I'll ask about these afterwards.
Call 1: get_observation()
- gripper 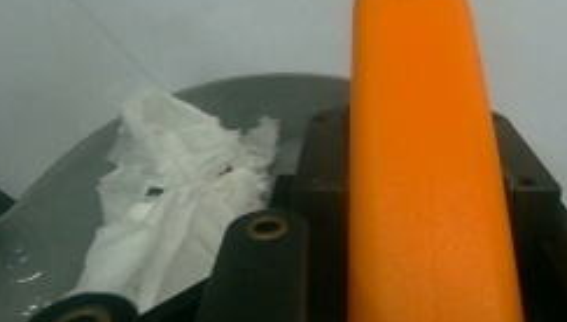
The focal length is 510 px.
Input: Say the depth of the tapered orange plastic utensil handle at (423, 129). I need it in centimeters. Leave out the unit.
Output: 7.8
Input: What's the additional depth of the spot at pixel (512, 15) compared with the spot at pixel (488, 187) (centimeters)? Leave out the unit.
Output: 15.8
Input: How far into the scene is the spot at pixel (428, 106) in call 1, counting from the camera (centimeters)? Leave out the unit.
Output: 8.0
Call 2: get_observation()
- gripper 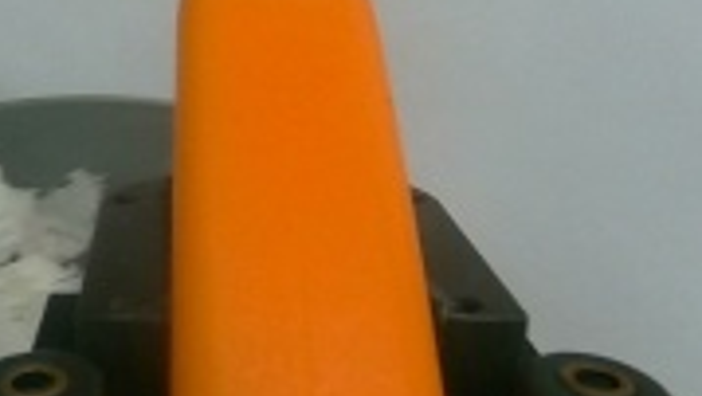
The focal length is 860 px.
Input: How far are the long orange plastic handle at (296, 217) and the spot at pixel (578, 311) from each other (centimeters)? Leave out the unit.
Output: 13.5
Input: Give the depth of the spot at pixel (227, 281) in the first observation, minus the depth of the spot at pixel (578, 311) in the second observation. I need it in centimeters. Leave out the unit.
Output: -13.8
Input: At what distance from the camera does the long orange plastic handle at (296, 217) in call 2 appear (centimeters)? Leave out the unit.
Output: 8.1
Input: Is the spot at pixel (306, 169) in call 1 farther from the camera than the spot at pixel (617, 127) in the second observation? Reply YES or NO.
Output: NO
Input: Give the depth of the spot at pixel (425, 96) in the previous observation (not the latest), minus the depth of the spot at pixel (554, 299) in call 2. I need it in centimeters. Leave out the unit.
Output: -12.2
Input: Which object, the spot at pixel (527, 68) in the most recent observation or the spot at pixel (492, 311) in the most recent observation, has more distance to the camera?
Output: spot at pixel (527, 68) in the most recent observation
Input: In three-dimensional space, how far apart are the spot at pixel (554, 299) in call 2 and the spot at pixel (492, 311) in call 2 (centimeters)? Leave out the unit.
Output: 12.4
